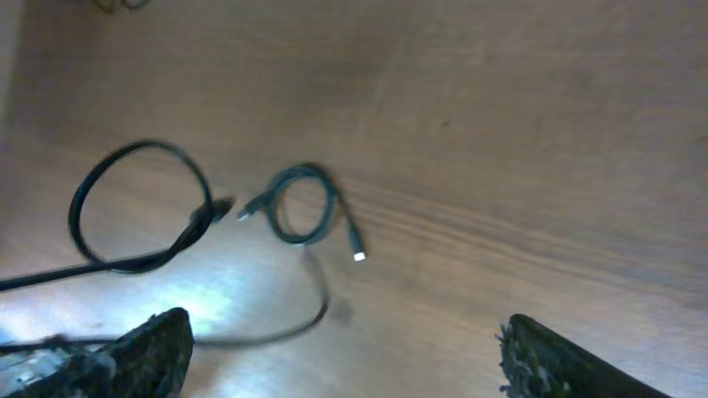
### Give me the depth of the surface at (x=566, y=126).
About 29.7cm.

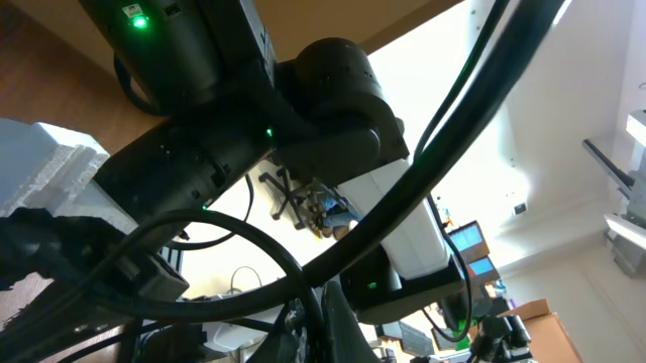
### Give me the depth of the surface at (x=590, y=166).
About 339.1cm.

